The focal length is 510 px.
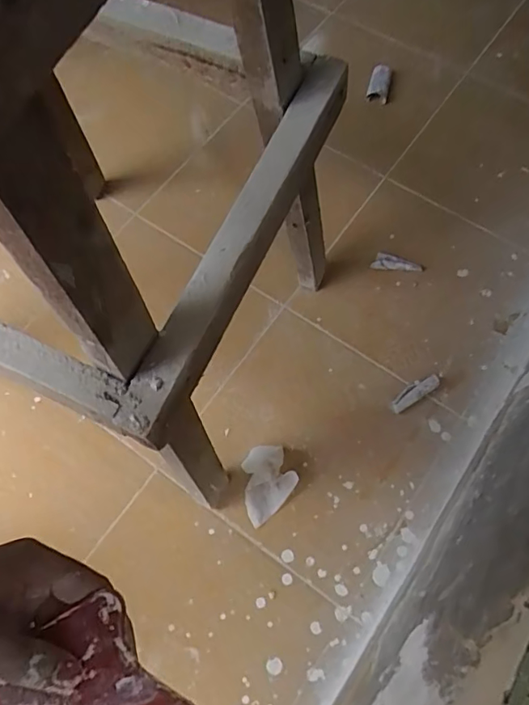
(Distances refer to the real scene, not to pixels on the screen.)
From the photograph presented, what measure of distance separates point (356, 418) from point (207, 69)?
24.33 inches

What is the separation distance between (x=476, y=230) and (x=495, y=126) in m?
0.285

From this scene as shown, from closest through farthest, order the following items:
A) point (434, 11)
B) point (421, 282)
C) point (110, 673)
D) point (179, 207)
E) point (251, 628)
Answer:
point (110, 673)
point (251, 628)
point (421, 282)
point (179, 207)
point (434, 11)

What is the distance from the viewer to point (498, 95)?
1.216 meters

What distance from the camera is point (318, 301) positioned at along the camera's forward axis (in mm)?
1028

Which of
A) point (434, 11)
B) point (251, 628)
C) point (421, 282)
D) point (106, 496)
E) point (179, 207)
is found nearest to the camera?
point (251, 628)

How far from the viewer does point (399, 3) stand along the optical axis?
1316 mm

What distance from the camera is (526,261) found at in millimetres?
1054

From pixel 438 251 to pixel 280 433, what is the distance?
20.24 inches

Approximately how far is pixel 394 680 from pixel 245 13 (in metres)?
0.750

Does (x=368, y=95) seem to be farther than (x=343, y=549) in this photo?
Yes

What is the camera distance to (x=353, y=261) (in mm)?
1065

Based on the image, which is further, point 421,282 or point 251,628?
point 421,282

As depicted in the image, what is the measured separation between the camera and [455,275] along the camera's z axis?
105.4 cm

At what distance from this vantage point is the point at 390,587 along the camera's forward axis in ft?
2.746

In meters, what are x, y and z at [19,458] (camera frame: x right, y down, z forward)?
(-0.449, 0.195, 0.940)

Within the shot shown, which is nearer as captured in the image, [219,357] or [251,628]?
[251,628]

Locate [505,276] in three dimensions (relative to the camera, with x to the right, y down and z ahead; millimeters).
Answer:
(493, -154, 1046)

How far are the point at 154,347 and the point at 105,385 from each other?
0.057 meters

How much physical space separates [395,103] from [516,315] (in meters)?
0.615

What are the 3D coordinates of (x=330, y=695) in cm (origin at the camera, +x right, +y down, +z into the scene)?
(10.0, 52.3, 78.1)

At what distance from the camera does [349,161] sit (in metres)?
1.137

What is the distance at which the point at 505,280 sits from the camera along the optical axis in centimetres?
104.3
